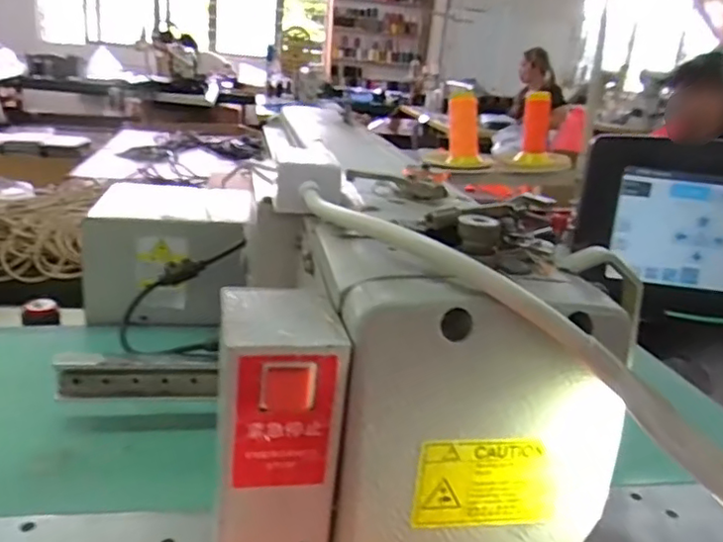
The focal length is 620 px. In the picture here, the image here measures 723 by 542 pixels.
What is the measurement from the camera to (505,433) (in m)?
0.24

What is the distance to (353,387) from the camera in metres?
0.22

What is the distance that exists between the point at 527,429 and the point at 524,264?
2.63 inches

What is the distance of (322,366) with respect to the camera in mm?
218

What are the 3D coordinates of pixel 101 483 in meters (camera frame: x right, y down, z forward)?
(-0.199, 0.163, 0.477)

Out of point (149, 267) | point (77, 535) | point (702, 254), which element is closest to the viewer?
point (77, 535)

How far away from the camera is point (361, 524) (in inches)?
9.22

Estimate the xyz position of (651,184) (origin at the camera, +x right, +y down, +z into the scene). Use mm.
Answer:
(218, -65, 469)

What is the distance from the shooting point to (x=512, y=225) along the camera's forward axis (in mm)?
269

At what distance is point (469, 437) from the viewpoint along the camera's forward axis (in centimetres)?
23.4

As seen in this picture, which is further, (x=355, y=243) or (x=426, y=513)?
(x=355, y=243)

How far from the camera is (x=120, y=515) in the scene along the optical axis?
44.7 cm

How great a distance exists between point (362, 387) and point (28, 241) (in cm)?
97.6

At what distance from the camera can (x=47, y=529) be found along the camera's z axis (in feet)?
1.42

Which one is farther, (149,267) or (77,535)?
(149,267)

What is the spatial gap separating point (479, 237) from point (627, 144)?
10.90 inches

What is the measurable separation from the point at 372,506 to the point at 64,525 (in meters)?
0.31

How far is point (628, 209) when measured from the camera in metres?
0.47

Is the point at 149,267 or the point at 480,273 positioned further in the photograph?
the point at 149,267

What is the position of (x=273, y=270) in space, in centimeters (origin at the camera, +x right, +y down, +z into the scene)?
(-5.2, 0.0, 36.9)

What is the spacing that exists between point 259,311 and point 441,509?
0.10 meters

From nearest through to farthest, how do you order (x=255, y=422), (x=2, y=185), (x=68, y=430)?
(x=255, y=422)
(x=68, y=430)
(x=2, y=185)
